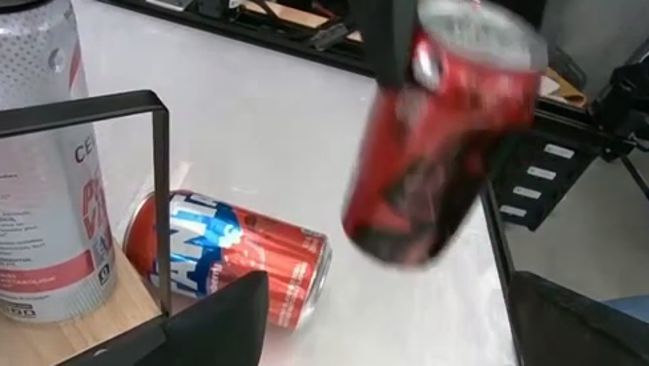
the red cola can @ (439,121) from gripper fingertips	7.6 cm
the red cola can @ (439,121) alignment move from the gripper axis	right by 2.4 cm / up by 3.3 cm
